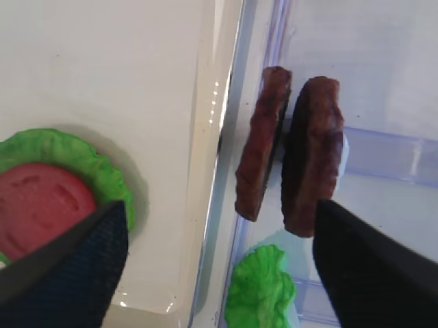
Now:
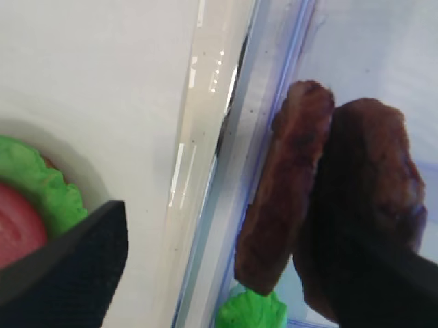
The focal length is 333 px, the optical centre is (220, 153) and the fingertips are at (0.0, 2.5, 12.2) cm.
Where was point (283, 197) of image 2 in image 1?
[257, 136]
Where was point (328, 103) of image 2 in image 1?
[285, 76]
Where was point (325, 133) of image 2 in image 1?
[283, 94]
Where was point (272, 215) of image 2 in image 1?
[250, 149]
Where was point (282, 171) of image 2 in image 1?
[256, 120]
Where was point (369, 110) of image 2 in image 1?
[316, 81]
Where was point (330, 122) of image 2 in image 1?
[286, 89]
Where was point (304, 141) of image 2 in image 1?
[269, 100]
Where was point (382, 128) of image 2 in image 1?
[320, 89]
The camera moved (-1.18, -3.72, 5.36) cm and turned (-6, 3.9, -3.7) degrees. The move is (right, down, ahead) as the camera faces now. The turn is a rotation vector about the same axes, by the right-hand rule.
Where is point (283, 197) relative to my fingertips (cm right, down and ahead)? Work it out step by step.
In image 1: (257, 136)
Lens distortion: small
Corrected for the turn = (257, 136) rotated by (6, -3.9, 3.7) degrees = (237, 103)
Parallax in y = 103 - 197 = -94 px
Pixels from centre = 103 - 153 = -50 px
Depth = (focal length * move down - pixels from centre * move ahead) / parallax = (333 * (-3.72) - (-50) * 5.36) / (-94) = (-1238.76 - (-268)) / (-94) = -970.76 / (-94) = 10.3 cm
Right of the camera = (x - centre x) * depth / focal length = (283 - 220) * 10.3 / 333 = 1.9 cm
Down from the camera = (y - centre y) * depth / focal length = (197 - 153) * 10.3 / 333 = 1.4 cm
Offset = (right, down, depth) - fingertips = (1.9, 1.4, 10.3) - (0.0, 2.5, 12.2) = (1.9, -1.1, -1.9) cm
Is that point where the fingertips would close? maybe
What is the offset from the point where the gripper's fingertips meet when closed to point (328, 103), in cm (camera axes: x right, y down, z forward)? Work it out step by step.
In image 1: (285, 76)
Lens distortion: small
Corrected for the turn = (285, 76) rotated by (6, -3.9, 3.7) degrees = (269, 43)
Parallax in y = 43 - 103 = -60 px
Pixels from centre = 43 - 153 = -110 px
Depth = (focal length * move down - pixels from centre * move ahead) / parallax = (333 * (-3.72) - (-110) * 5.36) / (-60) = (-1238.76 - (-589.6)) / (-60) = -649.16 / (-60) = 10.8 cm
Right of the camera = (x - centre x) * depth / focal length = (328 - 220) * 10.8 / 333 = 3.5 cm
Down from the camera = (y - centre y) * depth / focal length = (103 - 153) * 10.8 / 333 = -1.6 cm
Offset = (right, down, depth) - fingertips = (3.5, -1.6, 10.8) - (0.0, 2.5, 12.2) = (3.5, -4.1, -1.4) cm
Is that point where the fingertips would close? no
